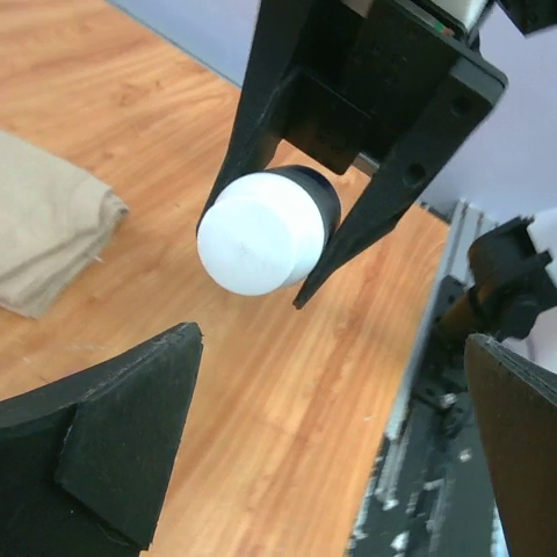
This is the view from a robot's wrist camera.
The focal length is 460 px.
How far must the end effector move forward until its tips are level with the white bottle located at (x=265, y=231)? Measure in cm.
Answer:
Approx. 3.8 centimeters
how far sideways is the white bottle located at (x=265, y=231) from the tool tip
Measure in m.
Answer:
0.025 meters left
